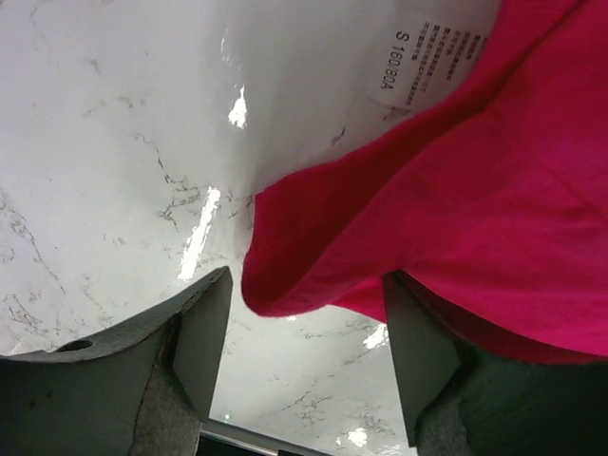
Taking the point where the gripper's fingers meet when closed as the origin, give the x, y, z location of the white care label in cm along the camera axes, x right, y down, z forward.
(3.4, -6.5, -5.1)
